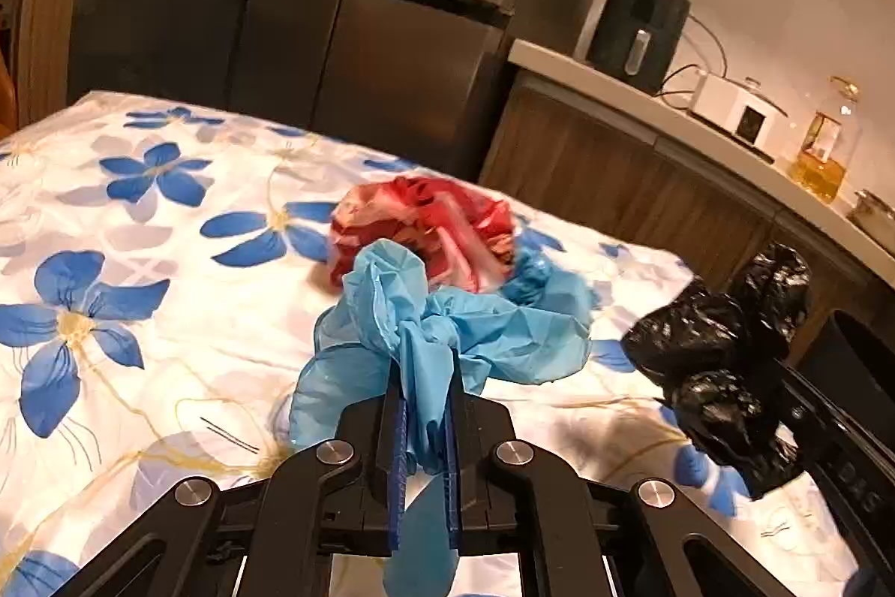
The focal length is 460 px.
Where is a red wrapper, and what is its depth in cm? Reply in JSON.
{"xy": [461, 231], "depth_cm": 24.3}
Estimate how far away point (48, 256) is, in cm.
18.3
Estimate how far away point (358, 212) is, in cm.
23.1
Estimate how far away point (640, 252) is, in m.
0.52
